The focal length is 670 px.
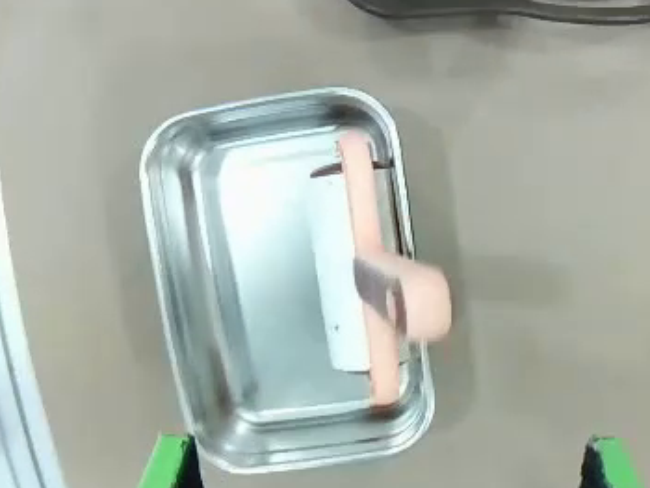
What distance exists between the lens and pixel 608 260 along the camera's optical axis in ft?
1.176

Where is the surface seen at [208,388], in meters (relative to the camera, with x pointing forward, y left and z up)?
(0.358, 0.064, -0.078)

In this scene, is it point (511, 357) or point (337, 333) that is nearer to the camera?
point (337, 333)

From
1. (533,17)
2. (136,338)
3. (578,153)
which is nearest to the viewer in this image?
(533,17)

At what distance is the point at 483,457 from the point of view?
375mm

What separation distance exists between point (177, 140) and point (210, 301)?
0.310 feet

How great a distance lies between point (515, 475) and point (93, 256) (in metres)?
0.284

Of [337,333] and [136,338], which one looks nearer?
[337,333]

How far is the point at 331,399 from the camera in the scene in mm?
376

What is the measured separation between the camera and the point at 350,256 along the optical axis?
324 mm

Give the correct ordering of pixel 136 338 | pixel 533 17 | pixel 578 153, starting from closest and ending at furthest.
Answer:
pixel 533 17 → pixel 578 153 → pixel 136 338

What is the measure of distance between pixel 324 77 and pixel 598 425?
0.849 feet

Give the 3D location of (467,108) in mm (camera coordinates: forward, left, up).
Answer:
(360, -77, 75)

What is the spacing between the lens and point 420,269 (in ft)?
0.690

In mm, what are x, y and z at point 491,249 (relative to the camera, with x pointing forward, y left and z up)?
(365, -92, -3)

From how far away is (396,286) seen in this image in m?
0.213

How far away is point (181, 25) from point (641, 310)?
315 mm

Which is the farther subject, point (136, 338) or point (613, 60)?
point (136, 338)

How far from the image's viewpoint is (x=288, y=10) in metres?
0.365

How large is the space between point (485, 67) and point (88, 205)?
24.2 cm

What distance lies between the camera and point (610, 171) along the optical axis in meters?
0.354

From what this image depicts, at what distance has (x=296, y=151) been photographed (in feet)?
1.210

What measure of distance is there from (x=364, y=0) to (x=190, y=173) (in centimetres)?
13.2
